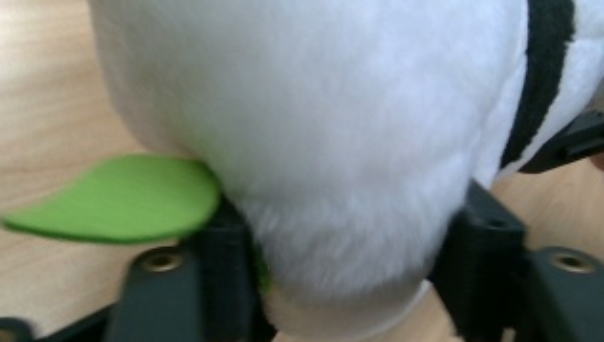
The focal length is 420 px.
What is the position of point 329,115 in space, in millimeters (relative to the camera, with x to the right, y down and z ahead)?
(5, -9, 70)

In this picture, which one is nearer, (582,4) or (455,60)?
(455,60)

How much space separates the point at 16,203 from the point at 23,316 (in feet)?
0.168

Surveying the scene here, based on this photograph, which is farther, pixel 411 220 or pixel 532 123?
pixel 532 123

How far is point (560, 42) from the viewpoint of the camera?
0.397 feet

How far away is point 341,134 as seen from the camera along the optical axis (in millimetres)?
71

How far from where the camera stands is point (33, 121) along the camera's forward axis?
204mm

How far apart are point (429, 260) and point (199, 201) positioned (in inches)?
1.93

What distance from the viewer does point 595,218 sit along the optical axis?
15.51 inches

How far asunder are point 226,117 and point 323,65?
1.9 centimetres

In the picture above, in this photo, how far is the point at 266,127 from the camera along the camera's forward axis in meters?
0.071

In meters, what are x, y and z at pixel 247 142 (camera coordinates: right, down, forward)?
(-0.010, -0.005, 0.074)

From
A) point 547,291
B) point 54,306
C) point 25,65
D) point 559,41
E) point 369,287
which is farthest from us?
point 25,65

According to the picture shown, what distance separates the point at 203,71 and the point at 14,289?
0.458 feet

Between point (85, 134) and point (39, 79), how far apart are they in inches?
1.75

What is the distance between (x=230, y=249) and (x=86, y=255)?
5.05 inches

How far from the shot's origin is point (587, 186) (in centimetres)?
42.9

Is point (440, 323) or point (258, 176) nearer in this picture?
point (258, 176)

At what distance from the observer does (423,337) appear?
22.2 centimetres

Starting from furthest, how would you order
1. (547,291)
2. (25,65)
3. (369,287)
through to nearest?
1. (25,65)
2. (369,287)
3. (547,291)

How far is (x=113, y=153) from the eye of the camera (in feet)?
0.696

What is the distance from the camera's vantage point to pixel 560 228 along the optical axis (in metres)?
0.356

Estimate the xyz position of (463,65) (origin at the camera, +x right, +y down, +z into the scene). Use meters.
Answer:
(0.033, -0.022, 0.086)
